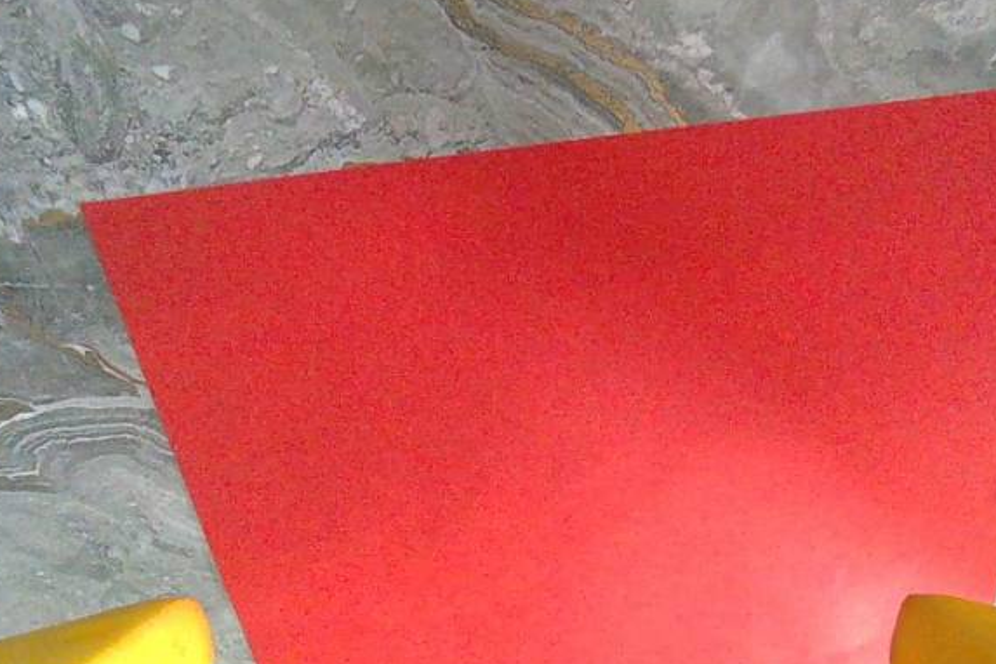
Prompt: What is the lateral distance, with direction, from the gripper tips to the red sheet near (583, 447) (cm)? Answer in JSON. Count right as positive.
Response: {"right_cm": 0.8}

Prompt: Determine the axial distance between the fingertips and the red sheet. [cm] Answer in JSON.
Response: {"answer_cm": 5.9}

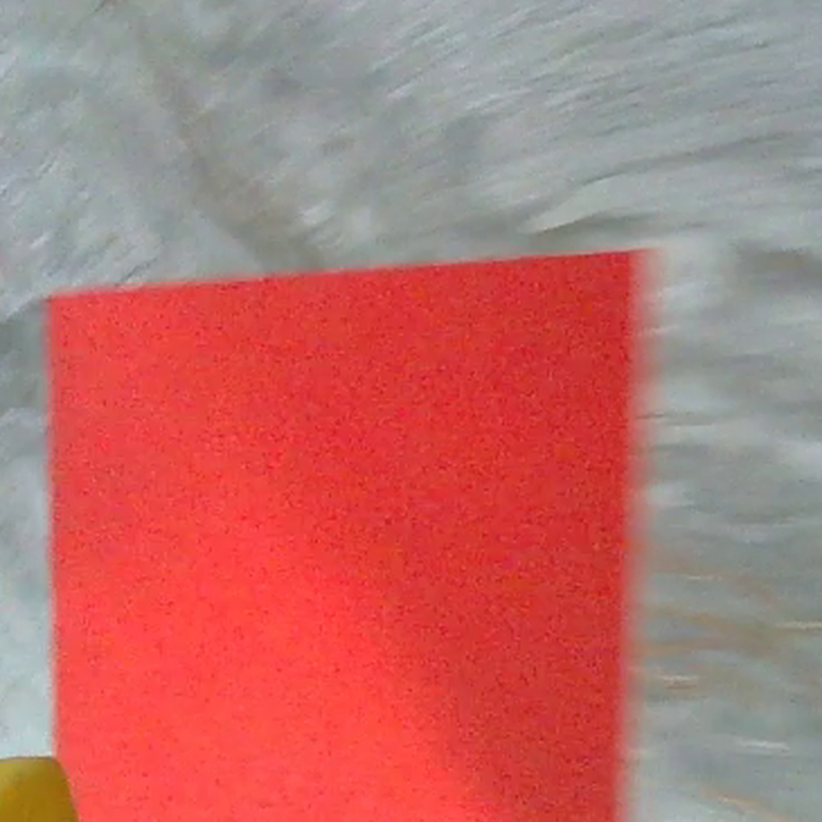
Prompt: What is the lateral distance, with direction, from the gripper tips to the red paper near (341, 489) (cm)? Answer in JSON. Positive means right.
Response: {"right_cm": -2.5}

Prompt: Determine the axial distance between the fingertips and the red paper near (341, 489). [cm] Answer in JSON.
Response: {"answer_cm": 10.8}

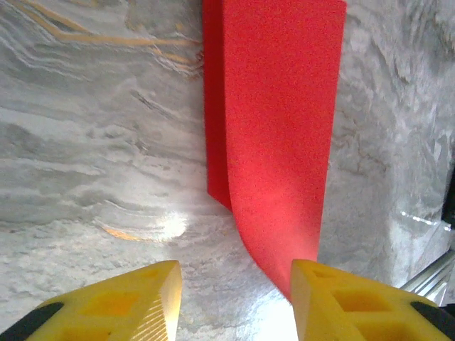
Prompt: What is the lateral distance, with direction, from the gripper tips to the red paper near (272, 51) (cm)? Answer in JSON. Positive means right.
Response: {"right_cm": 1.8}

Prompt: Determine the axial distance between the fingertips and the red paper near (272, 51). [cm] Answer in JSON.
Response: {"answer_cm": 7.9}

